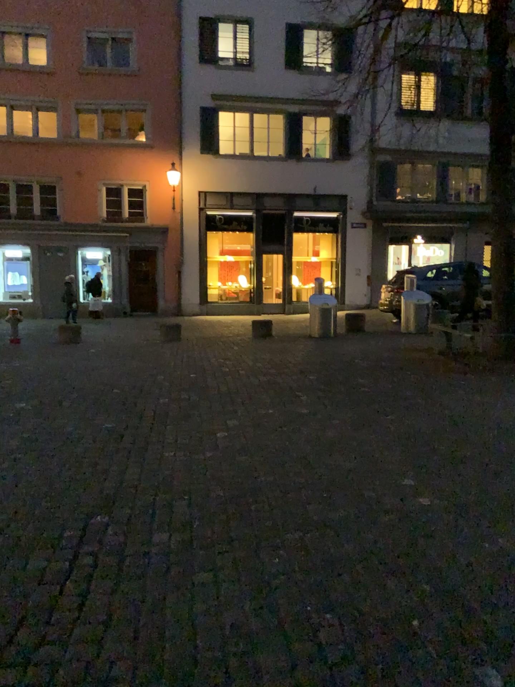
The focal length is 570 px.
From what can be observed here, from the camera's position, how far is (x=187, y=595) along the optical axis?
2236mm

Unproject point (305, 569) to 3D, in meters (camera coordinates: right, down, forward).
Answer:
(0.21, 0.99, 2.42)

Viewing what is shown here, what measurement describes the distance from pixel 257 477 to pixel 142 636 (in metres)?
1.56

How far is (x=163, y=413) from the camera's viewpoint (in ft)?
16.3

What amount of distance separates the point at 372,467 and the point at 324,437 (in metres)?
0.69

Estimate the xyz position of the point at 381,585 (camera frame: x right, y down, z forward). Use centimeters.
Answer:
(50, 101, 230)

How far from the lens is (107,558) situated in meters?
2.54

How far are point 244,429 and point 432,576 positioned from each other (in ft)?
7.67

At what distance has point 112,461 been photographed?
12.4 feet

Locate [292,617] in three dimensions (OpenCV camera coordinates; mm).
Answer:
(133, 1036, 2094)

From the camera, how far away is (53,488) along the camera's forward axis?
3.33 metres

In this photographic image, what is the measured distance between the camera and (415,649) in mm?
1916

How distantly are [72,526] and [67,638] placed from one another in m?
0.92

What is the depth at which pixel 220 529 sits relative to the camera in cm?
281

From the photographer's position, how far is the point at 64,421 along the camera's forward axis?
4.72 metres

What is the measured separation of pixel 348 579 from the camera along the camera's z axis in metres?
2.33

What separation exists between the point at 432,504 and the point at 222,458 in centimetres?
141
